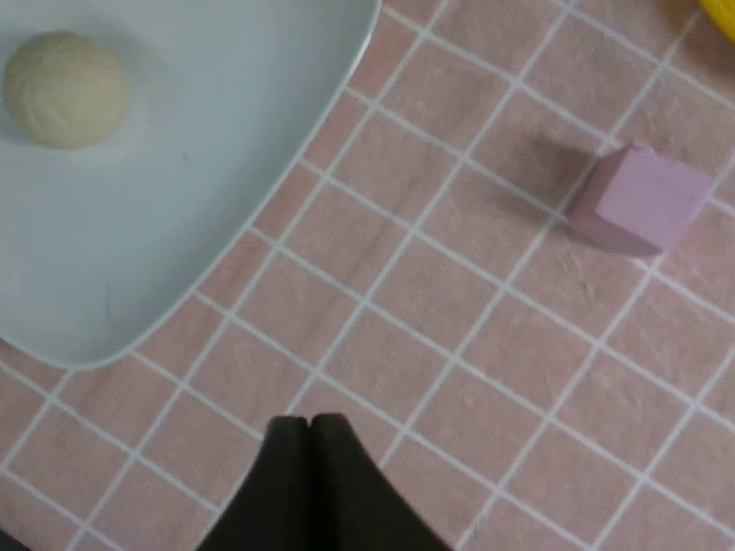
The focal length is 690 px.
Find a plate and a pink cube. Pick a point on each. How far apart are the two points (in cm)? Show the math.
Plate: pixel (64, 242), depth ≈ 32.4 cm
Pink cube: pixel (642, 196), depth ≈ 27.4 cm
Offset in the image plane ≈ 24.3 cm
Depth offset = 32.4 - 27.4 = 5.0 cm
Distance = sqrt(offset in the image plane^2 + depth offset^2) = sqrt(24.3^2 + 5.0^2) = 24.8 cm
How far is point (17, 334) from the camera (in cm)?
31.2
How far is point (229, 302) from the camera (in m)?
0.321
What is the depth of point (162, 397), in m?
0.323
